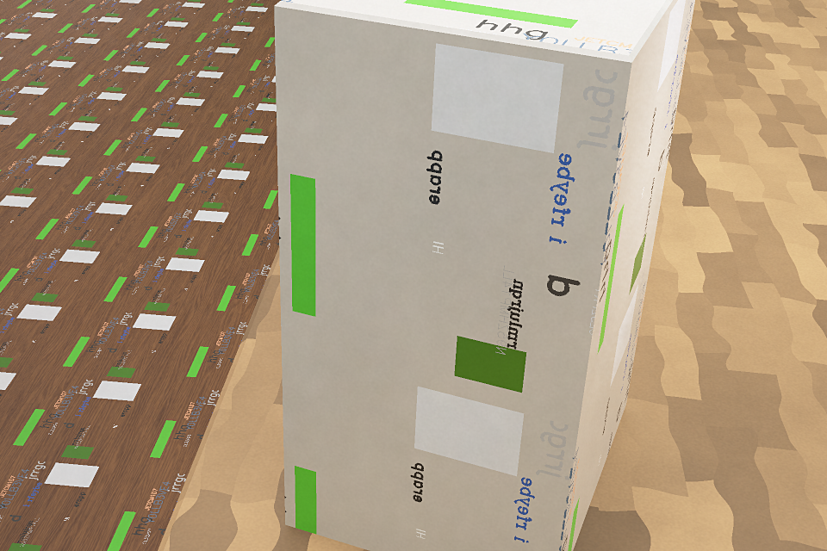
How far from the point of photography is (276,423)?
11.37 inches

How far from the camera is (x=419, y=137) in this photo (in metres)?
0.196

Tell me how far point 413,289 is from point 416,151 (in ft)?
0.094

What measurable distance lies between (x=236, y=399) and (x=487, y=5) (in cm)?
14.2

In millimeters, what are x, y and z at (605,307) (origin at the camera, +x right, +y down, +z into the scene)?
(37, 6, 211)

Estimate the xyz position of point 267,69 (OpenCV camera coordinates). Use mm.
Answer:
(-430, -608, 3270)

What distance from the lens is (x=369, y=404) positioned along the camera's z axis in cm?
22.9

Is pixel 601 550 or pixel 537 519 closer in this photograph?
pixel 537 519

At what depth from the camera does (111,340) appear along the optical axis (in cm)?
200.7

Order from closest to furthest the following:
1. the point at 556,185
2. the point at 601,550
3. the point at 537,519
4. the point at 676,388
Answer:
the point at 556,185 < the point at 537,519 < the point at 601,550 < the point at 676,388

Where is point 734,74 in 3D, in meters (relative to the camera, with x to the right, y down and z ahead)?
(0.156, -0.098, 0.540)

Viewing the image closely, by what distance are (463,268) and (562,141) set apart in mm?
32

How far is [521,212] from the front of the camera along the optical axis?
19.6 cm

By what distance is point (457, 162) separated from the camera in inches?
7.70

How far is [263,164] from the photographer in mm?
2693

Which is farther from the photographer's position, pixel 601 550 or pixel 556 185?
pixel 601 550

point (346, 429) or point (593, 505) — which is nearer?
point (346, 429)

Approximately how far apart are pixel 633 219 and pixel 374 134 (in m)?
0.059

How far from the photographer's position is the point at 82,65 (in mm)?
3237

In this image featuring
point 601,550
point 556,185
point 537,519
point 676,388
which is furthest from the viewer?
point 676,388

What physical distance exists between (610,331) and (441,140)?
6.0cm

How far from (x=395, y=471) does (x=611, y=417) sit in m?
0.062

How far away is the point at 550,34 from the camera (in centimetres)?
18.5
